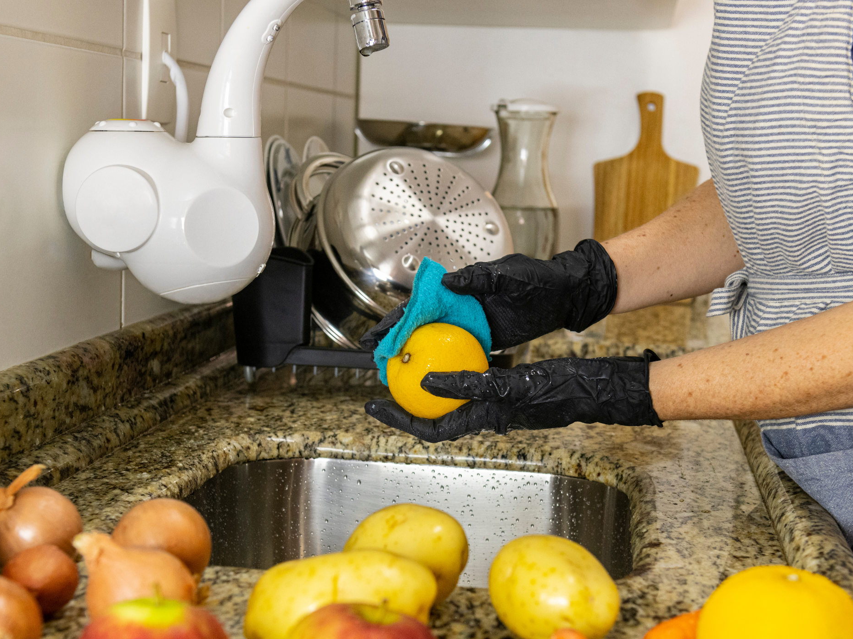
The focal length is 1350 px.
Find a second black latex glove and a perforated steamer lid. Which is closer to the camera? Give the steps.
Second black latex glove: at (532, 397), depth: about 100.6 cm
Perforated steamer lid: at (404, 222), depth: about 128.8 cm
Comparison: 100.6 < 128.8
Answer: second black latex glove
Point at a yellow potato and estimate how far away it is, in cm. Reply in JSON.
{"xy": [333, 588], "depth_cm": 67.9}
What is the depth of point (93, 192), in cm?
98.9
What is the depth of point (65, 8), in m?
1.018
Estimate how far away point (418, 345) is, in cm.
102.5
